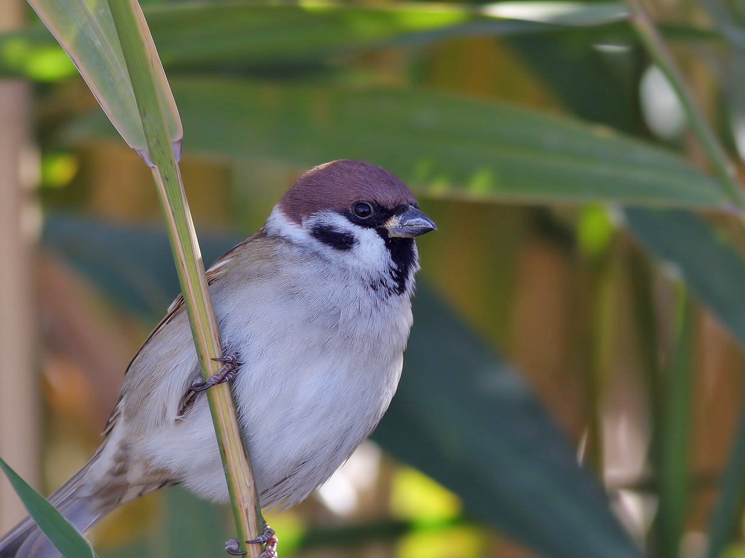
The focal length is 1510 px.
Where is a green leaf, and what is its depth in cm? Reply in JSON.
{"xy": [432, 144], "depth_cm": 37.7}
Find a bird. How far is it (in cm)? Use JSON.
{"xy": [270, 358], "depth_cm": 33.3}
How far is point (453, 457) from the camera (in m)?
0.410
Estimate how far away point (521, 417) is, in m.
0.424
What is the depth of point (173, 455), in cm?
35.4
